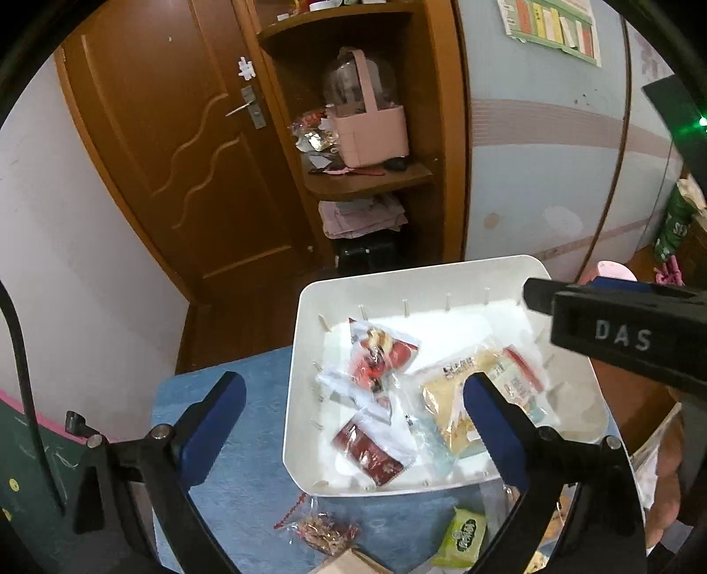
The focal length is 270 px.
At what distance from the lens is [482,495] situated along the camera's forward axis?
212 mm

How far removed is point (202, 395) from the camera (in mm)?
360

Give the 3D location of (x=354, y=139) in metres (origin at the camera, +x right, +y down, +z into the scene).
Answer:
(0.007, -0.388, 0.580)

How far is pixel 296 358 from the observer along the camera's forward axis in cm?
28.0

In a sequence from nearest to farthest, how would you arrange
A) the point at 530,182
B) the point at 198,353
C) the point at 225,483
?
the point at 225,483 < the point at 530,182 < the point at 198,353

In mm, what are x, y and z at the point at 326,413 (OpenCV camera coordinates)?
(-30, 140, 313)

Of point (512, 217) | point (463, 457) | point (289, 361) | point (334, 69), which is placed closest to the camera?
point (463, 457)

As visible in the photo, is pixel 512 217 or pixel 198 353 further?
pixel 198 353

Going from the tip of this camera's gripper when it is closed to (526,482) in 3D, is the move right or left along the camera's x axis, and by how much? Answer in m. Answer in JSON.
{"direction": "right", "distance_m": 0.051}

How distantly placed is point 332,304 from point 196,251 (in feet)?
3.897

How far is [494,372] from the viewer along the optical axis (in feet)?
0.865

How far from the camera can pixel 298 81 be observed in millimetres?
758

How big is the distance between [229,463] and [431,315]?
34.9cm

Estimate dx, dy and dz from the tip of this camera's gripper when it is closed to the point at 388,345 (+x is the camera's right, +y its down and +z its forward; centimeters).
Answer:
(4.3, 1.8, 17.9)

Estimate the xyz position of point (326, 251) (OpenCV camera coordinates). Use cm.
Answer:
(-12.7, -24.7, 136.7)

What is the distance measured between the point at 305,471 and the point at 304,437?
38 mm

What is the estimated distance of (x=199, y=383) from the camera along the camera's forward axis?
0.374 metres

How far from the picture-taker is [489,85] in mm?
372

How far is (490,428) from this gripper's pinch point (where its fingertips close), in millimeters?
71

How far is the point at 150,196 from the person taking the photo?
940 mm

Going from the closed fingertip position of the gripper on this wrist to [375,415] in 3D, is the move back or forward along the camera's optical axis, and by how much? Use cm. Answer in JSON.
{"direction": "forward", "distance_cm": 14.8}

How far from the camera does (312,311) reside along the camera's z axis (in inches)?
13.84

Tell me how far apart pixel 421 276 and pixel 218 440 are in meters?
0.292

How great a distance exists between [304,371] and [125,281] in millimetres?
1158

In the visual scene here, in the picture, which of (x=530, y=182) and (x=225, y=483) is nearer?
(x=225, y=483)

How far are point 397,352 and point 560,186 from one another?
0.755 m
